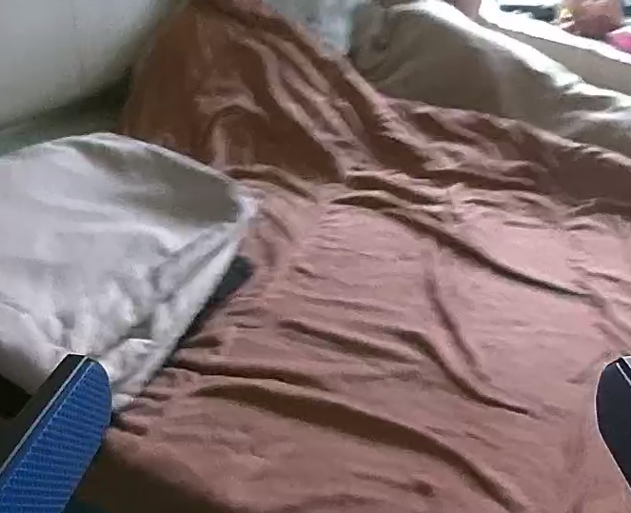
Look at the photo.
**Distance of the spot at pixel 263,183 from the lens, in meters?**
0.871m.

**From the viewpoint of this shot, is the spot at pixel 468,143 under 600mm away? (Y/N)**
N.

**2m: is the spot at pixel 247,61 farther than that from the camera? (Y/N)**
N.

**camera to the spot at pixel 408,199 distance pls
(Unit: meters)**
0.917m.

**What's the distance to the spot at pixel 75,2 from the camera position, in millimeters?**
851mm.

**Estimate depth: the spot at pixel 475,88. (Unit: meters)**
1.250m.

